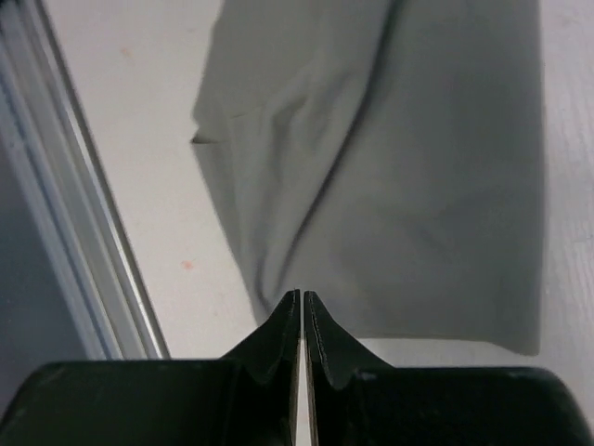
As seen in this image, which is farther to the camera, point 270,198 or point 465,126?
point 270,198

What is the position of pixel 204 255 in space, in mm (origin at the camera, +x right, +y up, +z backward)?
(-62, -17, -227)

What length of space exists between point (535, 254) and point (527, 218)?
1.5 centimetres

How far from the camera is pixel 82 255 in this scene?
275 mm

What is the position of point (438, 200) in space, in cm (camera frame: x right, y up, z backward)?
(5.8, 1.2, -15.8)

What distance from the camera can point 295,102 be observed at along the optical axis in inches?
6.98

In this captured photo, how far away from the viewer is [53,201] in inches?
10.77

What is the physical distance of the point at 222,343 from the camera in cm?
23.9

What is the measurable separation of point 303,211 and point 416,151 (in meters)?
0.063

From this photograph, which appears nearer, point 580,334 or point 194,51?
point 580,334

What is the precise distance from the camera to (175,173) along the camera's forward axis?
222 mm

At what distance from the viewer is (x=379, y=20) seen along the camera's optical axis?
0.152 m

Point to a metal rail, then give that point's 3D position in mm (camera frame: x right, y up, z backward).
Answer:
(56, 186), at (-185, 32, -269)

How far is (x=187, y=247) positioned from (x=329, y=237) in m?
0.098

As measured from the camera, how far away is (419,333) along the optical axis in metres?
0.177

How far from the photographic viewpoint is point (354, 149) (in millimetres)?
170

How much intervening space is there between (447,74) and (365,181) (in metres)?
0.056

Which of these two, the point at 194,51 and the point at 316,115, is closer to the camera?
the point at 316,115
